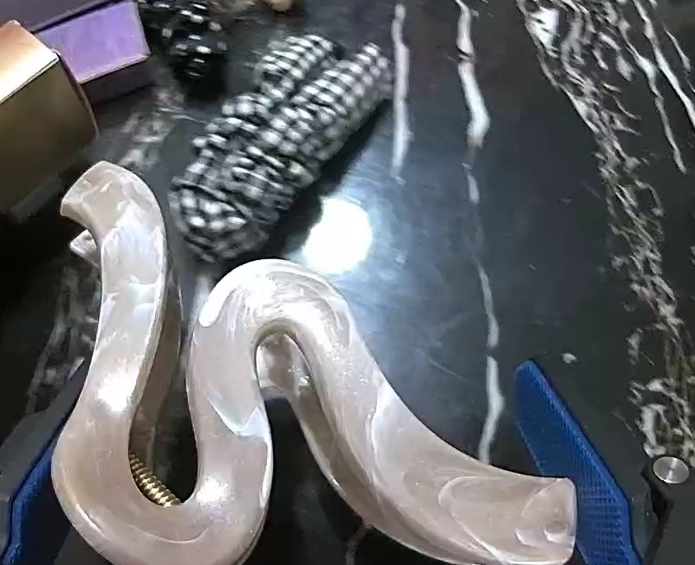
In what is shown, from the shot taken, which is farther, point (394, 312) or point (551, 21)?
point (551, 21)

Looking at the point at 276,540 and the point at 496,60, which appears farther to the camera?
the point at 496,60

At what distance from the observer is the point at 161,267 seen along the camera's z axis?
0.10m

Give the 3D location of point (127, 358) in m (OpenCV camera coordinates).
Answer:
(-0.039, 0.014, 0.088)

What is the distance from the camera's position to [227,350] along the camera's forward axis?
0.09 m

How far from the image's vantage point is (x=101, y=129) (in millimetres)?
187

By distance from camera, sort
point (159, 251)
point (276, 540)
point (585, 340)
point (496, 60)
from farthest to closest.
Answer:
1. point (496, 60)
2. point (585, 340)
3. point (276, 540)
4. point (159, 251)

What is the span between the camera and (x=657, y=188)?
0.577 ft

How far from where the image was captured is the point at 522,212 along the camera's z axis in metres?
0.17

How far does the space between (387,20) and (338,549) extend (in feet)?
0.68

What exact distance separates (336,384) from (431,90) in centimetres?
14.6

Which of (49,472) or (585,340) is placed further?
(585,340)

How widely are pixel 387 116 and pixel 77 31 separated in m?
0.14

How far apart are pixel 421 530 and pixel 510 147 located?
145mm

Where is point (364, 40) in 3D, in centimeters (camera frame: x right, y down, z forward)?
(0.8, -10.3, 21.0)

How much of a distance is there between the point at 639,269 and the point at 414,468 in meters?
0.12

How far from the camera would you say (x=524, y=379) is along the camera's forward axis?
11.2 centimetres

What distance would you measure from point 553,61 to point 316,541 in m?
0.20

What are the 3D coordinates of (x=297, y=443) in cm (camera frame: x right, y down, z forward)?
(-1.3, 4.3, 13.8)

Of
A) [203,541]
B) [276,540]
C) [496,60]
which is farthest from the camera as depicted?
[496,60]

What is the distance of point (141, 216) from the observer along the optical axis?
0.333 feet

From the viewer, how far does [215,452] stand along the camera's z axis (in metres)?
0.08

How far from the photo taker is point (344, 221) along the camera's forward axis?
16.9 cm
